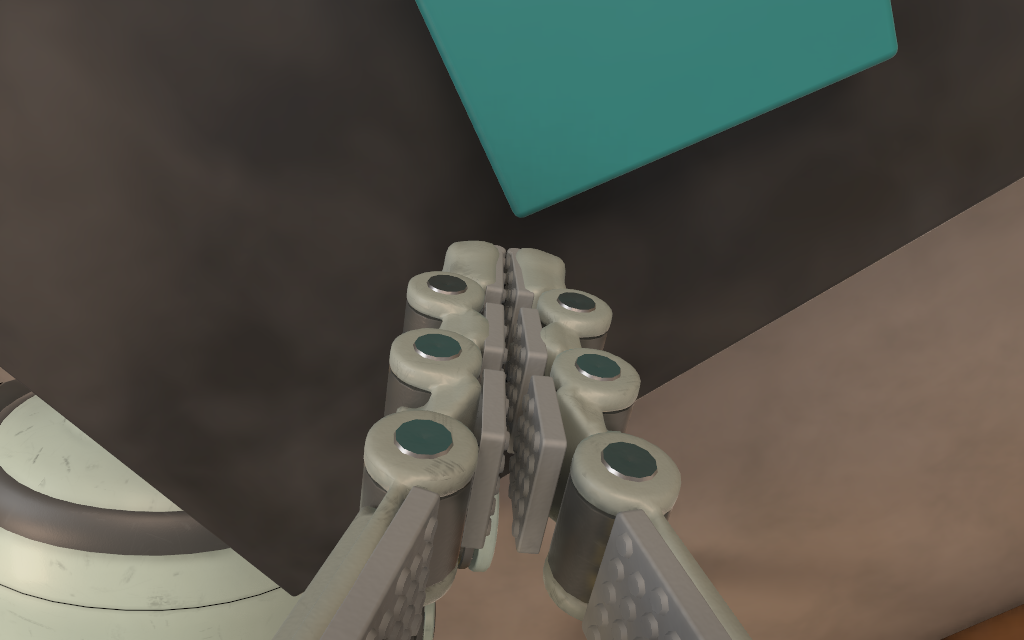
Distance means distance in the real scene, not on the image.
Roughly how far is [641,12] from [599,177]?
0.03 meters

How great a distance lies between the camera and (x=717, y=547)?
1.27 metres

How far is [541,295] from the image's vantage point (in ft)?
0.45

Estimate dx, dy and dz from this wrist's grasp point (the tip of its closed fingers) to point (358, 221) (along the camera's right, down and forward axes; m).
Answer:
(-0.035, -0.024, 0.018)

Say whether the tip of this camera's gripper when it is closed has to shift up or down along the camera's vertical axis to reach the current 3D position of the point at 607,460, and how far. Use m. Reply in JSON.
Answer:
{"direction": "down", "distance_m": 0.018}

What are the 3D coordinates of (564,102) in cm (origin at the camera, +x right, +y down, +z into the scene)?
(1.1, -4.5, 14.3)

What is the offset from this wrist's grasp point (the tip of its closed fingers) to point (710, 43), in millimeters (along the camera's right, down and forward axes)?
(42, -56, -11)

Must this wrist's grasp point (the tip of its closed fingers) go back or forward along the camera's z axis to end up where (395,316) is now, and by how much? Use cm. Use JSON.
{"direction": "forward", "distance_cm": 3.1}

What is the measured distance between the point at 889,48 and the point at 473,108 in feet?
0.28

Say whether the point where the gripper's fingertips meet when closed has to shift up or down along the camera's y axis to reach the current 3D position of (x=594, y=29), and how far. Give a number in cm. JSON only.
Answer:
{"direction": "up", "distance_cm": 5.8}

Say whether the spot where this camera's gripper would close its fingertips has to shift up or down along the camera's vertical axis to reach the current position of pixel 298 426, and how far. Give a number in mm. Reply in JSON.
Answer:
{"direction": "down", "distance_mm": 29}

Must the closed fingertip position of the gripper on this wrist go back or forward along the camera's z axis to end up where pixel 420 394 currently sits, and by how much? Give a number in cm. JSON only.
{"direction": "back", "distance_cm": 4.2}

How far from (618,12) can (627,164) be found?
0.03m

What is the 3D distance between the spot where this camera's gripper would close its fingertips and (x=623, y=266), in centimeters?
4.3

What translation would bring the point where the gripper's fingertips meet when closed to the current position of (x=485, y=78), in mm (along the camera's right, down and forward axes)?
(-3, -49, -9)

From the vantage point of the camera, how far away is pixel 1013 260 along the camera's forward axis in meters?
1.02

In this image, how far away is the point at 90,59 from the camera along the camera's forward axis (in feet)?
0.49

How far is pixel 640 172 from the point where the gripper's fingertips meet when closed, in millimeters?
51

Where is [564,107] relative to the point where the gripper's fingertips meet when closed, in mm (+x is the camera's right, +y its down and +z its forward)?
(13, -45, -6)

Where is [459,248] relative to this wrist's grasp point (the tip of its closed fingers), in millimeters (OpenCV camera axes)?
(-9, -16, 2)
